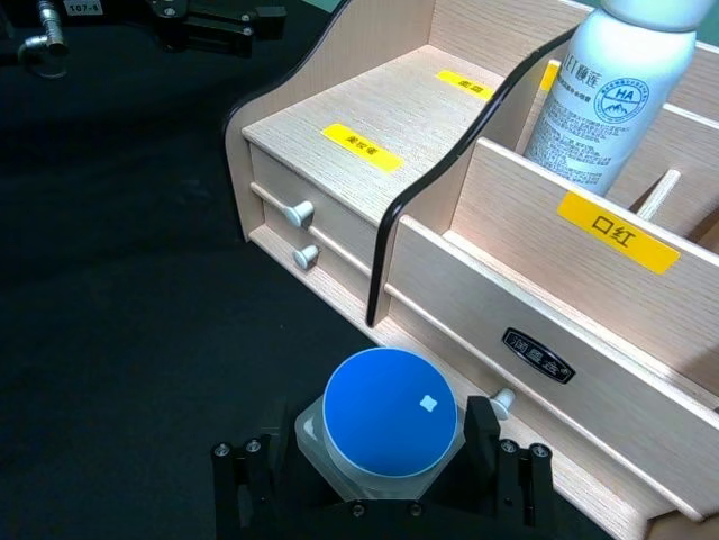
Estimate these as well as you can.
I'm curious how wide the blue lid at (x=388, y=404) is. 52 mm
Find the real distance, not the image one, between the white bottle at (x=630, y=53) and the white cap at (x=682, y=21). 16 mm
